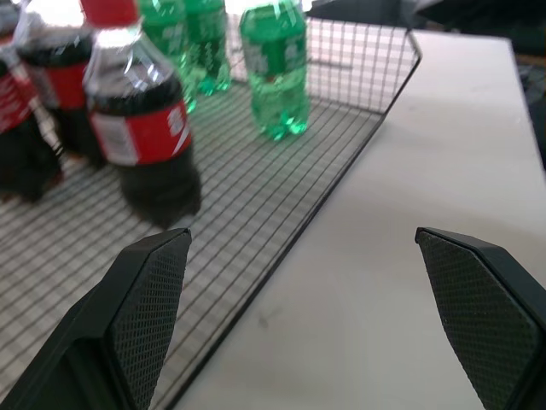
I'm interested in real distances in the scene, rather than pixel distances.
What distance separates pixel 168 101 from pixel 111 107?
1.28 inches

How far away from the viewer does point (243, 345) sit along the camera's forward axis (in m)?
0.20

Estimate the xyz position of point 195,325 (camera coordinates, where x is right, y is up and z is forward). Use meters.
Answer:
(-0.046, -0.072, 0.205)

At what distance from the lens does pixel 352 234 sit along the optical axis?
255mm

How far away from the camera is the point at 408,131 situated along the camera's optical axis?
362 mm

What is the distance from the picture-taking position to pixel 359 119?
0.38 metres

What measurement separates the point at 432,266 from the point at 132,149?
182 mm

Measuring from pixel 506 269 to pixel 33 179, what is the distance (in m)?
0.31

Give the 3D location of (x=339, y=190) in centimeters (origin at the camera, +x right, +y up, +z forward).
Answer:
(5.8, 1.4, 29.2)

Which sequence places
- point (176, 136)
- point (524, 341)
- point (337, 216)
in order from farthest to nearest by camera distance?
point (337, 216) → point (176, 136) → point (524, 341)

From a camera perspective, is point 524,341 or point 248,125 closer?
point 524,341

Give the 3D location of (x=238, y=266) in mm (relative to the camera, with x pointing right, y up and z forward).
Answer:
(-23, -42, 237)

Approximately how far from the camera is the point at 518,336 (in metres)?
0.06

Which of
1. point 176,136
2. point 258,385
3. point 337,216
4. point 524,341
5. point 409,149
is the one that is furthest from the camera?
point 409,149

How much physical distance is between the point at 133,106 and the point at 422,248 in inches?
6.78

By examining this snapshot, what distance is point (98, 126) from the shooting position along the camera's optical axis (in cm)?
20.3

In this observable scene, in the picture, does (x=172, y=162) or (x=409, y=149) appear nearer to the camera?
(x=172, y=162)

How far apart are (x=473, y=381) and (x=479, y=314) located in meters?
0.02

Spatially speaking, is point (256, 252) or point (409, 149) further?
point (409, 149)

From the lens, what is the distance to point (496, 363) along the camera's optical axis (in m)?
0.07

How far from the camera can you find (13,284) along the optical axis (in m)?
0.23

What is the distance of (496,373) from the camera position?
6.7cm

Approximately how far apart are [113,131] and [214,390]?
0.520 feet
